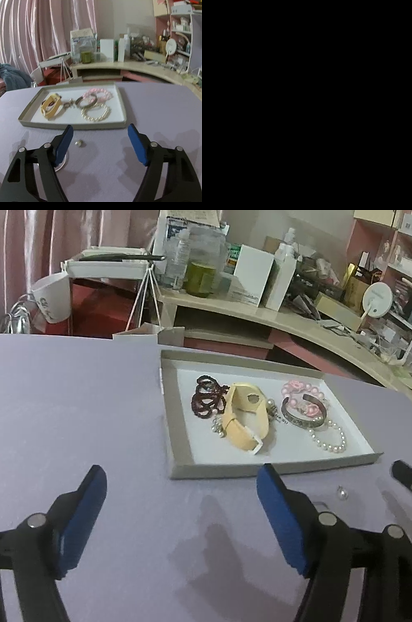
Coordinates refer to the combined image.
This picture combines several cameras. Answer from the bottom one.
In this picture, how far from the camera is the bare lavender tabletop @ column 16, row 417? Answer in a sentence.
The distance between the lens and the bare lavender tabletop @ column 16, row 417 is 22.3 centimetres.

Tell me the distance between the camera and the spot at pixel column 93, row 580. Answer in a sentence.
The spot at pixel column 93, row 580 is at a depth of 14.3 centimetres.

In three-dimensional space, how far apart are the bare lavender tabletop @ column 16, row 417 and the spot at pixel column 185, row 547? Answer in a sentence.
In the real scene, the bare lavender tabletop @ column 16, row 417 and the spot at pixel column 185, row 547 are separated by 21.9 centimetres, point to point.

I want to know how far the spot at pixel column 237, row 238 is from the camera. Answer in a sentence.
The spot at pixel column 237, row 238 lies at roughly 88.6 centimetres from the camera.

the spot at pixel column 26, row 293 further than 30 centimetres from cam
Yes

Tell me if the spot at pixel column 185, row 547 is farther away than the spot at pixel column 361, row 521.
No

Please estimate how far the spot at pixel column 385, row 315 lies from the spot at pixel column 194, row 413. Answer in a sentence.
The Euclidean distance from the spot at pixel column 385, row 315 to the spot at pixel column 194, row 413 measures 108.9 centimetres.

